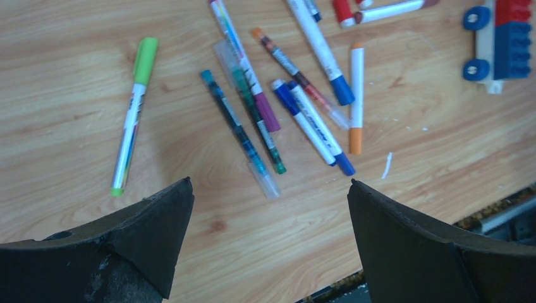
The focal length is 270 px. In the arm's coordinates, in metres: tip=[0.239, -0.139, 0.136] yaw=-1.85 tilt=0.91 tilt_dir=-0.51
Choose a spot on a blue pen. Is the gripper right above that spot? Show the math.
Blue pen: pixel (265, 179)
Going straight down, the gripper lands at: (234, 168)
Gap right in the picture ≈ 0.030 m
Gap up in the picture ≈ -0.010 m
Picture right, in the arm's axes = (cos(yaw), sin(yaw)) = (cos(-1.85), sin(-1.85)) = (-0.276, -0.961)
Picture up, in the arm's axes = (-sin(yaw), cos(yaw)) = (0.961, -0.276)
Move = gap right × picture right + gap up × picture up = 0.030 × (-0.276, -0.961) + (-0.010) × (0.961, -0.276) = (-0.018, -0.026) m
New position = tip + move = (0.239, -0.139) + (-0.018, -0.026) = (0.221, -0.165) m
Distance to move = √((-0.018)² + (-0.026)²) = 0.032 m
Lined up (within 0.02 m)? 0.032 ≥ 0.02, so no
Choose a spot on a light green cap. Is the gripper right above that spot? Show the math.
Light green cap: pixel (148, 47)
Going straight down, the gripper lands at: (234, 168)
Gap right in the picture ≈ -0.079 m
Gap up in the picture ≈ 0.107 m
Picture right, in the arm's axes = (cos(yaw), sin(yaw)) = (cos(-1.85), sin(-1.85)) = (-0.276, -0.961)
Picture up, in the arm's axes = (-sin(yaw), cos(yaw)) = (0.961, -0.276)
Move = gap right × picture right + gap up × picture up = -0.079 × (-0.276, -0.961) + 0.107 × (0.961, -0.276) = (0.125, 0.046) m
New position = tip + move = (0.239, -0.139) + (0.125, 0.046) = (0.364, -0.093) m
Distance to move = √(0.125² + 0.046²) = 0.133 m
Lined up (within 0.02 m)? 0.133 ≥ 0.02, so no
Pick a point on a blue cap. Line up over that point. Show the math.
Blue cap: pixel (345, 96)
Going straight down, the gripper lands at: (234, 168)
Gap right in the picture ≈ 0.116 m
Gap up in the picture ≈ 0.078 m
Picture right, in the arm's axes = (cos(yaw), sin(yaw)) = (cos(-1.85), sin(-1.85)) = (-0.276, -0.961)
Picture up, in the arm's axes = (-sin(yaw), cos(yaw)) = (0.961, -0.276)
Move = gap right × picture right + gap up × picture up = 0.116 × (-0.276, -0.961) + 0.078 × (0.961, -0.276) = (0.043, -0.133) m
New position = tip + move = (0.239, -0.139) + (0.043, -0.133) = (0.282, -0.272) m
Distance to move = √(0.043² + (-0.133)²) = 0.140 m
Lined up before moving (within 0.02 m)? 0.140 ≥ 0.02, so no
